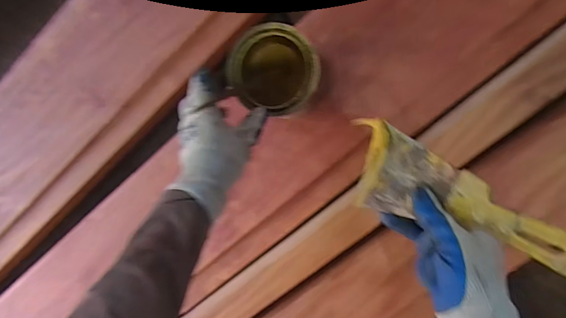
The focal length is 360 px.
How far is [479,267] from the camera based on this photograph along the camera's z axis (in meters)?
0.288

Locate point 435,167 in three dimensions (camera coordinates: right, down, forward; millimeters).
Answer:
(130, 8, 312)

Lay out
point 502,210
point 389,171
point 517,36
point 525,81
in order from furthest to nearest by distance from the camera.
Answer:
point 517,36 → point 525,81 → point 389,171 → point 502,210

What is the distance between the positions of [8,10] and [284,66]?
28.72 inches

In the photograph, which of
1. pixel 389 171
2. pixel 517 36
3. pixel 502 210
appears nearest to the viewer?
pixel 502 210

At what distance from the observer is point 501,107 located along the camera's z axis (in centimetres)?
44.5

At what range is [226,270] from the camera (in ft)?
2.017

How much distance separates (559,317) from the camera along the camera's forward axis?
2.222ft

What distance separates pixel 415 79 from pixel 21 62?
0.671 m

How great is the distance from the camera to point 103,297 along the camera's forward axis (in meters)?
0.262

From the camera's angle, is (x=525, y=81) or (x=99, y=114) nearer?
(x=525, y=81)

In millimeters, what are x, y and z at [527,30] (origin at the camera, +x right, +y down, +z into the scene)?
(334, -175, 497)

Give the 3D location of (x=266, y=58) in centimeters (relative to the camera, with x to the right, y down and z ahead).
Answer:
(-2.4, -14.5, 52.9)

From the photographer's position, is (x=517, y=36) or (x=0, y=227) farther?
(x=0, y=227)

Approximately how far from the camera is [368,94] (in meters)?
0.538

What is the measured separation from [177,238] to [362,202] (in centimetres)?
18.3

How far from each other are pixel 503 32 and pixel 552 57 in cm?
10.1

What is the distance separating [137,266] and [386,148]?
0.230m

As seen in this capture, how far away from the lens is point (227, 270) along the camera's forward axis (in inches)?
24.21

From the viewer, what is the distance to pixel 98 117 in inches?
24.57

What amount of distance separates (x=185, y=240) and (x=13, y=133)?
1.778ft

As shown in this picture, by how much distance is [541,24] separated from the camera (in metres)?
0.494

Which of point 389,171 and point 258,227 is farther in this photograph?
point 258,227
